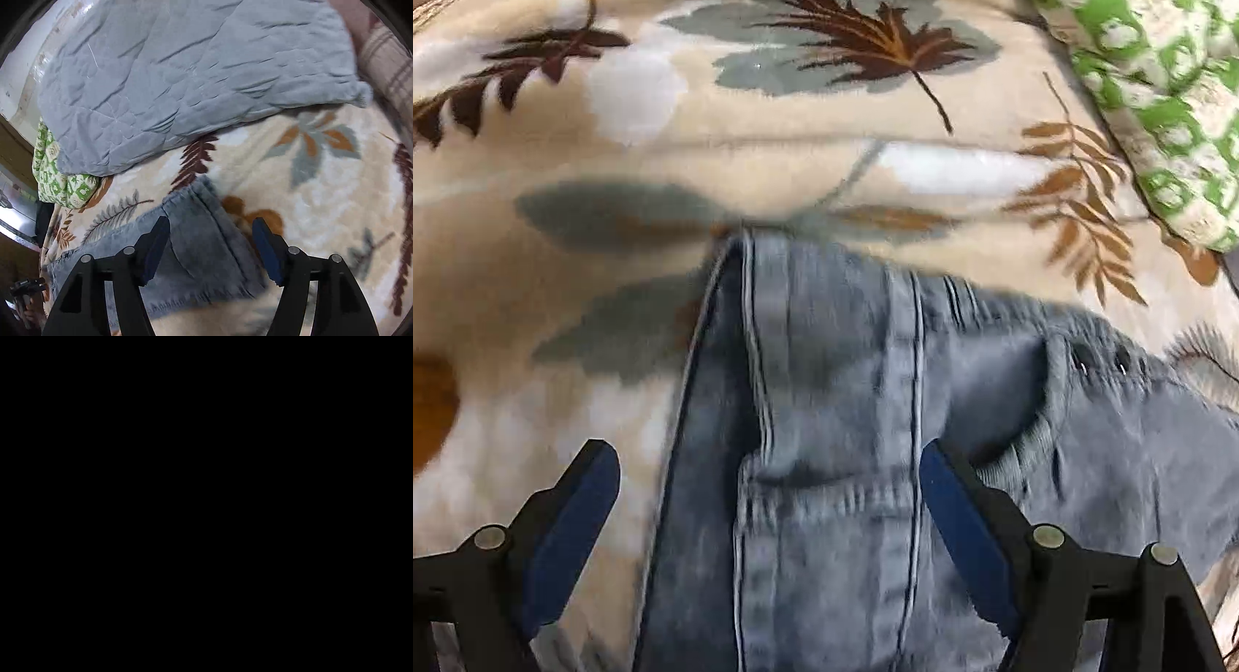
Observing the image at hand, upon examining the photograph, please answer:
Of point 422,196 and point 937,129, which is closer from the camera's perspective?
point 422,196

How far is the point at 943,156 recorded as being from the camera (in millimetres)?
164

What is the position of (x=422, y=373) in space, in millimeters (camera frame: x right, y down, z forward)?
(-129, 14, 100)

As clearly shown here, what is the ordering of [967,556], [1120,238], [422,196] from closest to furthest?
[967,556] → [422,196] → [1120,238]

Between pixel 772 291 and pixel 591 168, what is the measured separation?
0.066 meters

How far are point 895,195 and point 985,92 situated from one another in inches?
4.34

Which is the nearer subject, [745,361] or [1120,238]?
[745,361]

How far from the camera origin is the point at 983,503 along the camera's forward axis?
0.084m

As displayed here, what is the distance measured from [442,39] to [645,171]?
5.23 inches

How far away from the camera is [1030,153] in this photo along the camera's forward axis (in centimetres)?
21.2

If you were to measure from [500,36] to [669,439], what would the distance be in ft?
0.590

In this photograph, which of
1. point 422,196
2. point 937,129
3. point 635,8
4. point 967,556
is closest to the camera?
point 967,556

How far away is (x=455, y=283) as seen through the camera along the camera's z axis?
0.097 meters

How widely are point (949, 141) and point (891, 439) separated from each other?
139mm

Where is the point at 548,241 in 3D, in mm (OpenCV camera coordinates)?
(-80, -27, 110)

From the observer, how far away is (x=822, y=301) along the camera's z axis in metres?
0.146

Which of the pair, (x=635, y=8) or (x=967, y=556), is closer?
(x=967, y=556)

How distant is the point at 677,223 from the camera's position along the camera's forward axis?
13.0cm

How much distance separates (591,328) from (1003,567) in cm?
13.4

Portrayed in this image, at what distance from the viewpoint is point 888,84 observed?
18.7 cm

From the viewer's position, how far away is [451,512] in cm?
10.6

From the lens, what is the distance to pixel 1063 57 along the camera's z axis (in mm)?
229

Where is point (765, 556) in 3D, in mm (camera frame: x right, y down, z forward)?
(-18, 71, 132)
